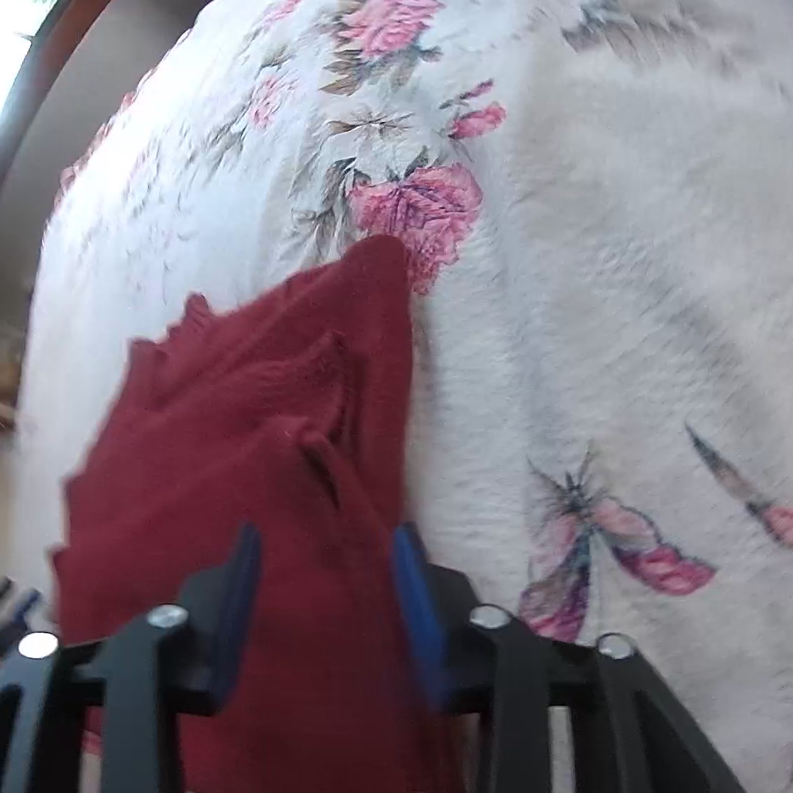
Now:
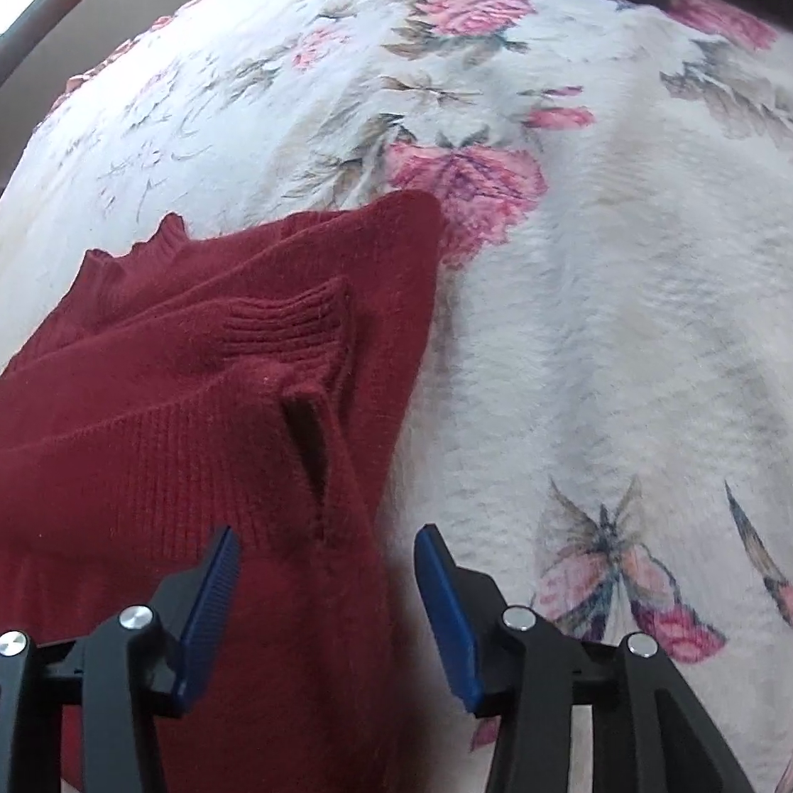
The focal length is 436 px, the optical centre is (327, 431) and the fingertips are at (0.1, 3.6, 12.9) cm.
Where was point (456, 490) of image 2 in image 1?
[455, 483]
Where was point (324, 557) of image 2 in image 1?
[352, 563]
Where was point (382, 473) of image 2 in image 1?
[397, 484]
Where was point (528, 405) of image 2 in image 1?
[500, 400]
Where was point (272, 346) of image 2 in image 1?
[294, 399]
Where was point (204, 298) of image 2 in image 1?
[236, 366]
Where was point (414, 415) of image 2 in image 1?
[414, 430]
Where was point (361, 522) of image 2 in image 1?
[376, 530]
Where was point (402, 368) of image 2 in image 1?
[394, 395]
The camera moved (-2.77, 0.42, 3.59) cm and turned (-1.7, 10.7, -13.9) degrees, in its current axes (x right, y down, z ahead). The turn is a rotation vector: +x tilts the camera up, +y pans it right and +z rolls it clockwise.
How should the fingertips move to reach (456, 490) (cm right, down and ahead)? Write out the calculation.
Same point in image 1: (455, 483)
Lens distortion: small
Corrected for the turn = (455, 483) rotated by (1.7, -10.7, 13.9) degrees = (357, 487)
Shift in x = 357 - 456 = -99 px
Pixels from centre = 357 - 327 = 30 px
Depth = (focal length · move right - pixels from centre · move ahead) / shift = (436 · (-2.77) - 30 · 3.59) / (-99) = (-1207.72 - 107.7) / (-99) = -1315.42 / (-99) = 13.3 cm
Right of the camera ≈ 4.1 cm
Down from the camera ≈ 1.9 cm
Offset = (right, down, depth) - fingertips = (4.1, 1.9, 13.3) - (0.1, 3.6, 12.9) = (4.0, -1.7, 0.4) cm
Between the fingers? maybe
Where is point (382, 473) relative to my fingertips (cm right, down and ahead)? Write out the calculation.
Same point in image 1: (397, 484)
Lens distortion: small
Corrected for the turn = (397, 484) rotated by (1.7, -10.7, 13.9) degrees = (303, 476)
Shift in x = 303 - 382 = -79 px
Pixels from centre = 303 - 327 = -24 px
Depth = (focal length · move right - pixels from centre · move ahead) / shift = (436 · (-2.77) - (-24) · 3.59) / (-79) = (-1207.72 - (-86.16)) / (-79) = -1121.56 / (-79) = 14.2 cm
Right of the camera = (x - centre x) · depth / focal length = (382 - 327) · 14.2 / 436 = 1.8 cm
Down from the camera = (y - centre y) · depth / focal length = (473 - 431) · 14.2 / 436 = 1.4 cm
Offset = (right, down, depth) - fingertips = (1.8, 1.4, 14.2) - (0.1, 3.6, 12.9) = (1.7, -2.2, 1.3) cm
Between the fingers? no
